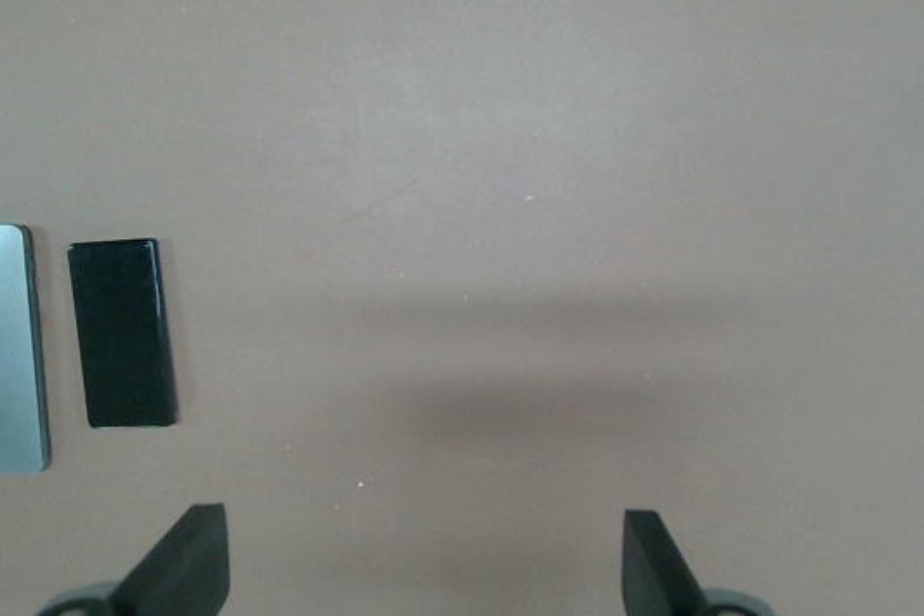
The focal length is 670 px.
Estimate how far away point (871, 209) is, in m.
0.528
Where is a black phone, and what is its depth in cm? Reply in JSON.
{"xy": [115, 273], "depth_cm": 54.7}
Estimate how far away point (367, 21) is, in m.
0.520
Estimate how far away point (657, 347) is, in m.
0.547
